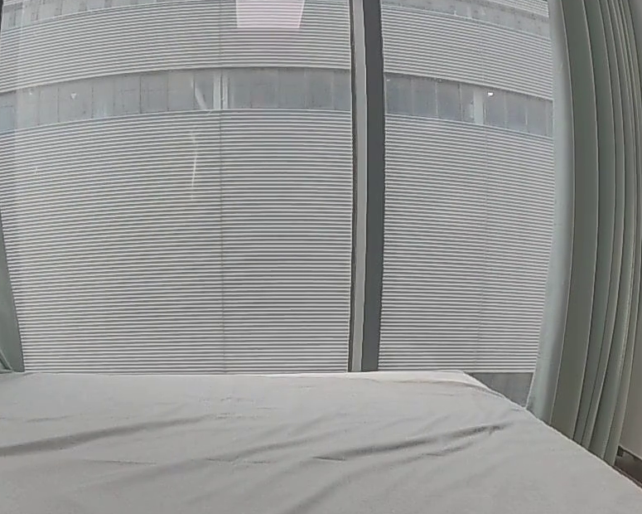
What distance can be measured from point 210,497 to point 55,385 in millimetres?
883

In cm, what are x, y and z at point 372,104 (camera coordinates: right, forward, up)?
(18.3, 152.8, 53.1)

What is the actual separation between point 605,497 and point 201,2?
6.370ft

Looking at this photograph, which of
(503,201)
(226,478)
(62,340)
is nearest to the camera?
(226,478)

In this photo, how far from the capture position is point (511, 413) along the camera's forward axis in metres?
1.10

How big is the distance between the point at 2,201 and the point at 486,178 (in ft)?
6.00

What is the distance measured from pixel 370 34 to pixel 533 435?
138.0 centimetres

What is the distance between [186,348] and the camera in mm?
1522

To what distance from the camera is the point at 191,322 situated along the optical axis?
153.1 cm

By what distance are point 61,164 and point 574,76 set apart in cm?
194.6

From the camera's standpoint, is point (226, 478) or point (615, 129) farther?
point (615, 129)

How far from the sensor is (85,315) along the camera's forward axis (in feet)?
4.76

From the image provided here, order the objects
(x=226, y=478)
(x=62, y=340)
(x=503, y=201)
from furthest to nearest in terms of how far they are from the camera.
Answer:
(x=503, y=201), (x=62, y=340), (x=226, y=478)

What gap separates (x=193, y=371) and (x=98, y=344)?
0.38 m

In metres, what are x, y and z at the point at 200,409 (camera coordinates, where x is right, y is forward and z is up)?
(-0.307, 1.014, -0.382)

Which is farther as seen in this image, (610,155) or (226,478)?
(610,155)

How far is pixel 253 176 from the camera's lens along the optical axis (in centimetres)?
159.6

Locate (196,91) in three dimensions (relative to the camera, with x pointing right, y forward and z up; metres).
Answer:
(-0.440, 1.567, 0.630)

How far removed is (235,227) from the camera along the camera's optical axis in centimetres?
157.7

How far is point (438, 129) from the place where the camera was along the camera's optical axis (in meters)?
1.59

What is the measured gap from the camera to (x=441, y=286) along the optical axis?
1.58 meters

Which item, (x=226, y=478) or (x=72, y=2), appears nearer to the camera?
(x=226, y=478)

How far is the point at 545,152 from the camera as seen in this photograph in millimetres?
1663
